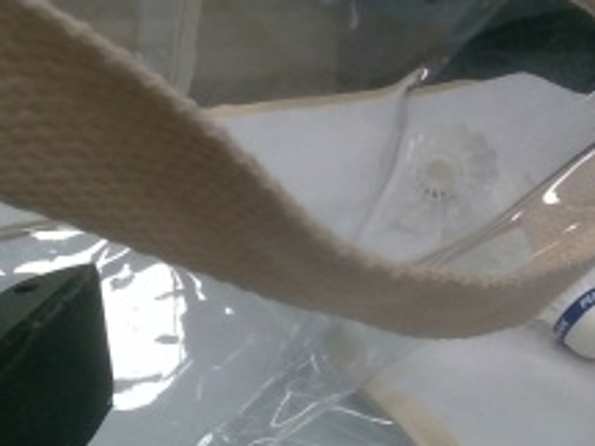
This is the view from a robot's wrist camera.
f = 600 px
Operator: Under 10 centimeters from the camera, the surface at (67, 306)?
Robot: Yes.
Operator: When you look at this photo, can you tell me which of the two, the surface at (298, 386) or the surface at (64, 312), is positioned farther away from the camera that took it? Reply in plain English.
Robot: Depth comparison of the surface at (298, 386) and the surface at (64, 312): the farther is the surface at (298, 386).
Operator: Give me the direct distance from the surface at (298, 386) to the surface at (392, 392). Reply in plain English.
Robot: The 3D distance between the surface at (298, 386) and the surface at (392, 392) comes to 3.6 centimeters.
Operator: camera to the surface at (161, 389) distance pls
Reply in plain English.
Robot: The surface at (161, 389) appears at a camera distance of 20.7 centimeters.
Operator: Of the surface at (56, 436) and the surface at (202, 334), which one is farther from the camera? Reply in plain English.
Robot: Of the surface at (202, 334) and the surface at (56, 436), the one sitting further away is the surface at (202, 334).
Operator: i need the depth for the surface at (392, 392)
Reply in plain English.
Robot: The distance from the camera to the surface at (392, 392) is 21.2 centimeters.
